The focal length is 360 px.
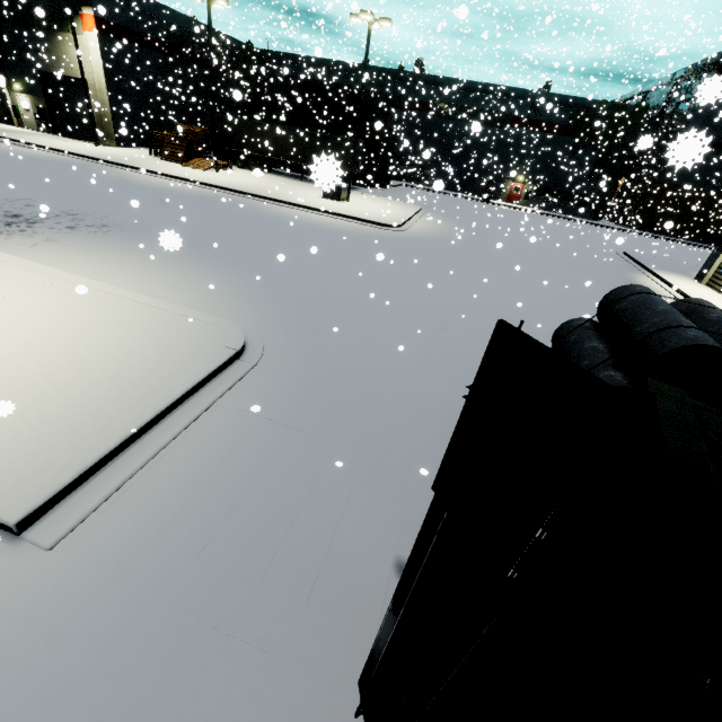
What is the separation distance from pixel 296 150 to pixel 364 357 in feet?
104

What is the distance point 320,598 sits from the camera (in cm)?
409

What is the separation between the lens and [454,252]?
19.2m

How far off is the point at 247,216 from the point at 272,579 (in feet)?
60.3

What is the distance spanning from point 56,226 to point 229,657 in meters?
15.6

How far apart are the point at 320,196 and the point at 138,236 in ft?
50.2

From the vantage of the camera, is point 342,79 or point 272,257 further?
point 342,79

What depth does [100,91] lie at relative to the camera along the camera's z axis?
29.0 m

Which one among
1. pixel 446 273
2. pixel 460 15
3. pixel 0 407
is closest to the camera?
pixel 0 407

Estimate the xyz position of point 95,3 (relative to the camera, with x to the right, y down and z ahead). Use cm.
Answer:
(-1940, -2607, 2636)

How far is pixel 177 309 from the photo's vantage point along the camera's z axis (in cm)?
860

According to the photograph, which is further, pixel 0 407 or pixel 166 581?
pixel 166 581

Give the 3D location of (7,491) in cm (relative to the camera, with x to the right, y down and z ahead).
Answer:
(-421, 155, 430)

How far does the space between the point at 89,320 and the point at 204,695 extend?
729 centimetres

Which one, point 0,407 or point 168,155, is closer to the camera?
point 0,407

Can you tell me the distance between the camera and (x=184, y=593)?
3918 millimetres

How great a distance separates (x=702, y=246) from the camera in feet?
125

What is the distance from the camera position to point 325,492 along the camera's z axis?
5.29 metres

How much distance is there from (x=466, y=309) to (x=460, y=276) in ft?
12.2

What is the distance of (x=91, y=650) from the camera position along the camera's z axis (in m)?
3.41

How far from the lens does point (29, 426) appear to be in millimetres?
5125

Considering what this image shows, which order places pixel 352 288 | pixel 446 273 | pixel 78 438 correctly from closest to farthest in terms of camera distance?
1. pixel 78 438
2. pixel 352 288
3. pixel 446 273

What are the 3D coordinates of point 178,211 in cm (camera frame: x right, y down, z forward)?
(-877, -719, 1738)
